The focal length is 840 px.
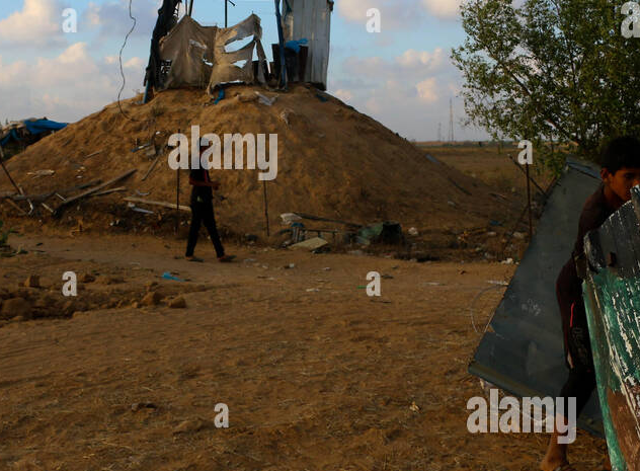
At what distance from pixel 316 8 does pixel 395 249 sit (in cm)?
901

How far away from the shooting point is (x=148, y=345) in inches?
280

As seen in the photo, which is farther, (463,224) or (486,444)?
(463,224)

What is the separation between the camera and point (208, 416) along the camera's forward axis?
207 inches

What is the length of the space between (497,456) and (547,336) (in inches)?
33.5

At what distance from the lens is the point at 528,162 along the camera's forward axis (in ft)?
41.1

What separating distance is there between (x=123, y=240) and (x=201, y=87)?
6920mm

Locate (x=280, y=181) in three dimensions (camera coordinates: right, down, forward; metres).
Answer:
(-0.88, -1.16, 18.13)

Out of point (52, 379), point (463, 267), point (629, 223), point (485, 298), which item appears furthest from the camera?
point (463, 267)

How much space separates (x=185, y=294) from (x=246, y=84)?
12.1m

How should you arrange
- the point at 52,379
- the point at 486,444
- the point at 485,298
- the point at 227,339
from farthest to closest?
the point at 485,298, the point at 227,339, the point at 52,379, the point at 486,444

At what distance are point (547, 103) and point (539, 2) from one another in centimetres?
148

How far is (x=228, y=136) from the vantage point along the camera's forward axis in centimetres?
1876

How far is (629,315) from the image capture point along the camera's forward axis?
373 cm

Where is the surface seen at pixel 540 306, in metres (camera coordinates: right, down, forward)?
(1.31, 0.42, 5.30)

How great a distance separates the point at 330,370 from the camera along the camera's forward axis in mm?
6434

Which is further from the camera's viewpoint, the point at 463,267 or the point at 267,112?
the point at 267,112

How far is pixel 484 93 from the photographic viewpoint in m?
13.0

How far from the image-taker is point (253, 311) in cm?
873

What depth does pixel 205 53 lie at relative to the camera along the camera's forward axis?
70.2 ft

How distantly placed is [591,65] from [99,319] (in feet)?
23.6

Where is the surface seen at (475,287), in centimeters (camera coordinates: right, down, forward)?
(204, 68, 1157)

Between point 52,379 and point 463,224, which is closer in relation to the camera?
point 52,379
